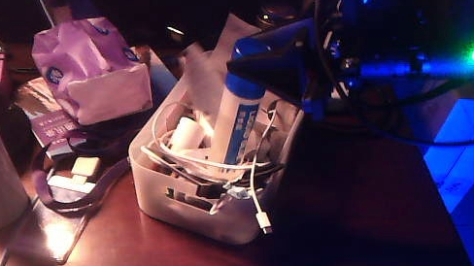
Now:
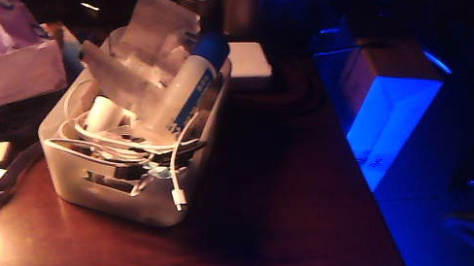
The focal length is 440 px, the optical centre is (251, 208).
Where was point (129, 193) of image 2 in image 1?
[208, 211]
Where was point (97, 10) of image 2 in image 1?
[181, 33]
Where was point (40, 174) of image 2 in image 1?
[125, 189]
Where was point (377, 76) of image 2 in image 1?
[458, 98]
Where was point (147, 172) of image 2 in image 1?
[226, 191]
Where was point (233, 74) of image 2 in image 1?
hidden
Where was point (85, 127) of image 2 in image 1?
[170, 146]
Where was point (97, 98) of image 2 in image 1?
[182, 119]
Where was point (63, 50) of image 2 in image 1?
[150, 73]
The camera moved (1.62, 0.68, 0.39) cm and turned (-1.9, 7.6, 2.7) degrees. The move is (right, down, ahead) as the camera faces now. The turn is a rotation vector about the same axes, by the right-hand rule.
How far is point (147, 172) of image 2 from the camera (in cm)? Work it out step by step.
Same point in image 1: (226, 191)
Lens distortion: small
Corrected for the turn = (226, 191) rotated by (1.9, -7.6, -2.7) degrees = (165, 179)
Disparity in x = 165 - 147 = 18 px
Pixels from centre = 165 - 251 = -86 px
Depth = (focal length · move right - pixels from centre · move ahead) / disparity = (440 · 1.62 - (-86) · 0.39) / 18 = (712.8 - (-33.54)) / 18 = 746.34 / 18 = 41.5 cm
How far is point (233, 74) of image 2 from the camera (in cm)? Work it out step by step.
Same point in image 1: hidden, so can't triangulate
Estimated depth ≈ 62.0 cm
